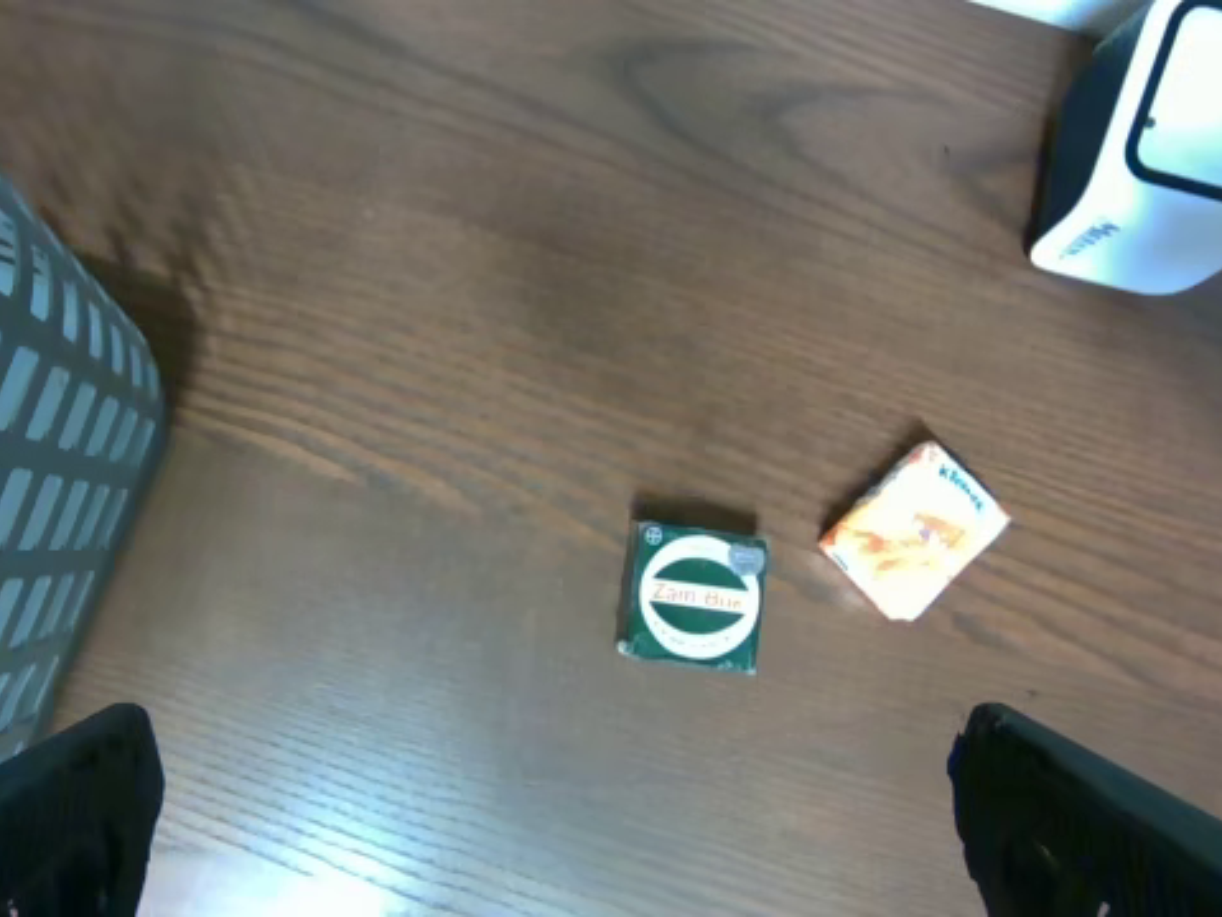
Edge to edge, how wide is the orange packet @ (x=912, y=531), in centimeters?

The real-world width of the orange packet @ (x=912, y=531) is close to 5.6 cm.

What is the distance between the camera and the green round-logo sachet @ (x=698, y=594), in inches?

Looking through the camera, the green round-logo sachet @ (x=698, y=594) is about 15.1 in away.

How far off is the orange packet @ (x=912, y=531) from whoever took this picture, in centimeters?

Measured from the camera, the orange packet @ (x=912, y=531) is 39.3 cm away.

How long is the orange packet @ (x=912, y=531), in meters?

End to end, the orange packet @ (x=912, y=531) spans about 0.079 m.

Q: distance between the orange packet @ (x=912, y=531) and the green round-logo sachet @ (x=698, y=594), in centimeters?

From the orange packet @ (x=912, y=531) to the green round-logo sachet @ (x=698, y=594) it is 10.8 cm.

